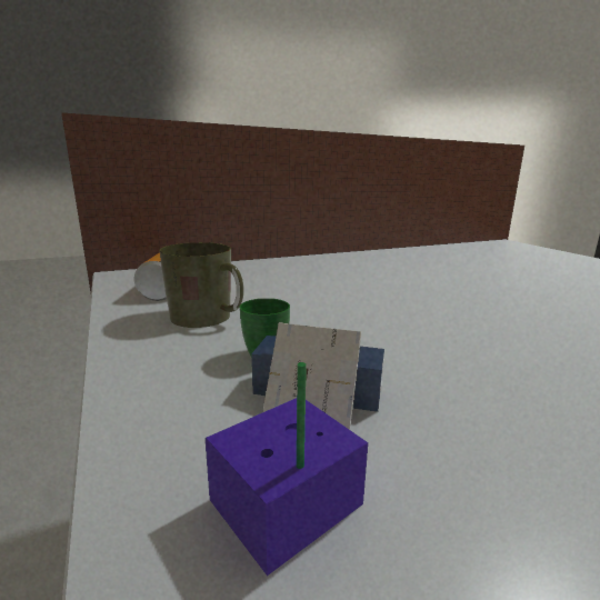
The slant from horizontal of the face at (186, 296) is 87 degrees.
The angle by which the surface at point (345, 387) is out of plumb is 36 degrees.
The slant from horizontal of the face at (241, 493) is 90 degrees.
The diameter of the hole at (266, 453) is 0.8 cm.
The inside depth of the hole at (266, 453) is 0.6 cm.
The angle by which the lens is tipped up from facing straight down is 71 degrees.
